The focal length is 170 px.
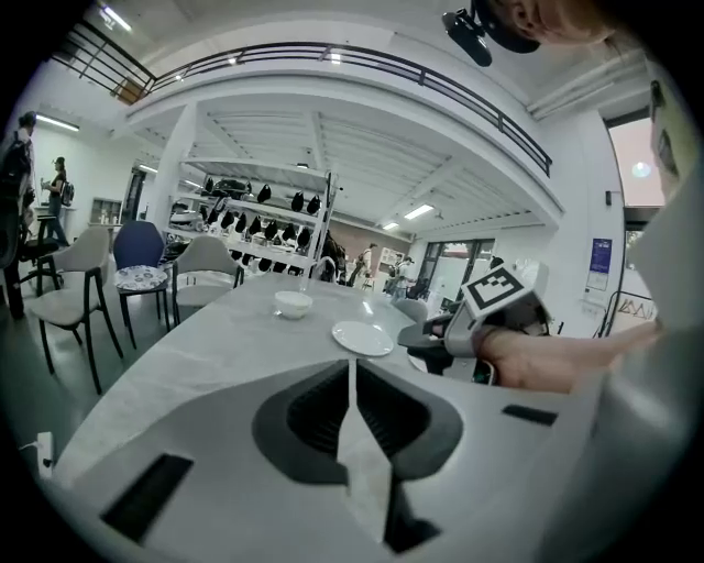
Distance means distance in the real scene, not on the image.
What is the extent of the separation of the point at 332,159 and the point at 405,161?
54.31 inches

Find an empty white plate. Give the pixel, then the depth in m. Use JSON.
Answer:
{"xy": [363, 338], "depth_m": 0.402}

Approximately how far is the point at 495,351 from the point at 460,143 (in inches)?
80.57

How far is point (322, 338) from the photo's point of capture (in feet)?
1.179

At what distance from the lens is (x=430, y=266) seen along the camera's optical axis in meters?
4.793

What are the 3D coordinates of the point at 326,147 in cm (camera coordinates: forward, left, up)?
(236.9, 46.1, 227.9)

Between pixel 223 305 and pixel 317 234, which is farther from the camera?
pixel 317 234

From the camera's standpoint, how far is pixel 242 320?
32.5 cm

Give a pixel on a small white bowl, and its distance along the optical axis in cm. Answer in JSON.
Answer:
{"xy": [293, 305], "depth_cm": 38.5}

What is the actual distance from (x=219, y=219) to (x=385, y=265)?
4246 mm

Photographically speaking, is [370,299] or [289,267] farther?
[289,267]

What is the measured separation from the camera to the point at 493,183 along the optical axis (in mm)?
1633

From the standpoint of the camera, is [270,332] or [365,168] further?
[365,168]

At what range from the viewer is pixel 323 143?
2.254 m

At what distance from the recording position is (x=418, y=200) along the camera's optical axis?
3.546m

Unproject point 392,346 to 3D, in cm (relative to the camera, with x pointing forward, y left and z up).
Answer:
(38.0, -9.4, -16.0)

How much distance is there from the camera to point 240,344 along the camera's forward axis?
249 millimetres

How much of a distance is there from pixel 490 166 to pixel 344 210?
425.3 cm

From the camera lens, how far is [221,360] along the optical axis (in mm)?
199
